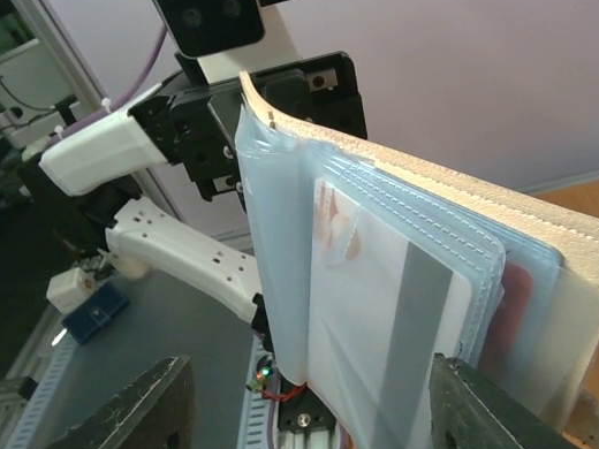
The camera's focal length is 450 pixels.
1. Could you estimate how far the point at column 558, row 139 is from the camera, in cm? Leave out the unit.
72.0
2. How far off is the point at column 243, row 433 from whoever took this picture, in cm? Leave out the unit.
55.5
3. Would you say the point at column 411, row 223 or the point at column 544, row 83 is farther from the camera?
point at column 544, row 83
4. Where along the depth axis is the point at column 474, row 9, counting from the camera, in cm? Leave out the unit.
60.0
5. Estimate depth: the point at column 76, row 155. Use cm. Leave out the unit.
43.4
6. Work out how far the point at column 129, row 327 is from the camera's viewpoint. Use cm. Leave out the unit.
77.1
